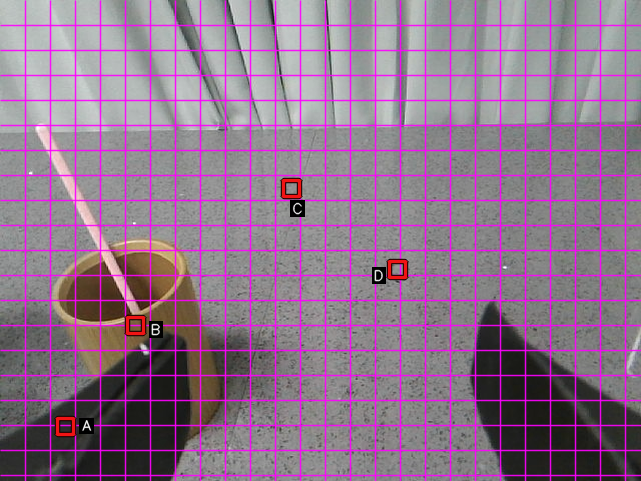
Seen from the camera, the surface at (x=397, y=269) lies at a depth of 0.501m.
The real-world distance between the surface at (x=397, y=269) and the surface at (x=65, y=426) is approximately 0.442m.
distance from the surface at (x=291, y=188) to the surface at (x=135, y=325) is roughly 0.379m
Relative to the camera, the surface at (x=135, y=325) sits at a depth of 0.287m.
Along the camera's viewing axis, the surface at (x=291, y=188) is 0.644m out.
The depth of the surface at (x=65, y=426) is 0.076m.
